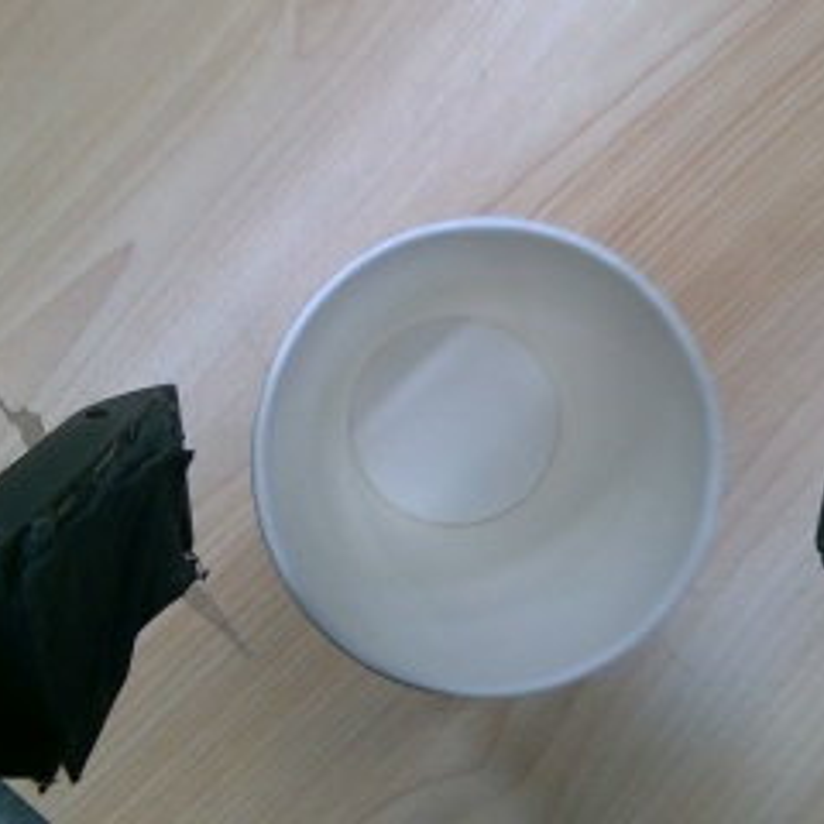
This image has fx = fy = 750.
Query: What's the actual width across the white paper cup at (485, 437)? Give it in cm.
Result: 7.1
